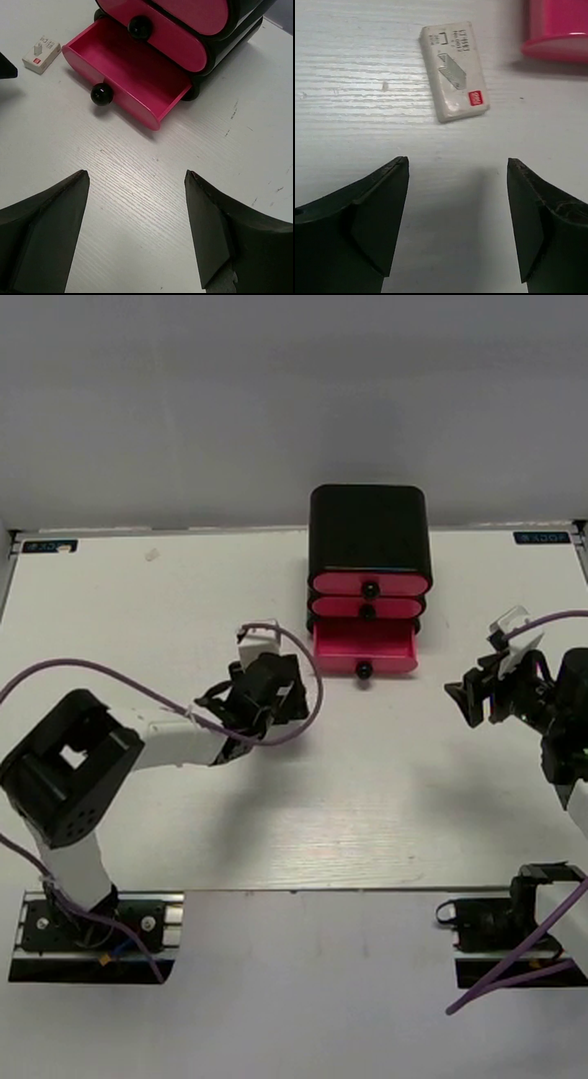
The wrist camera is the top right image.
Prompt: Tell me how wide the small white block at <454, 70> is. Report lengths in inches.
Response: 1.3 in

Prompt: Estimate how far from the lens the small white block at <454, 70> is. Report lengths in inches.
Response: 6.5 in

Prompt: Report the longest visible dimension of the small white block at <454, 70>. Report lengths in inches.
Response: 2.2 in

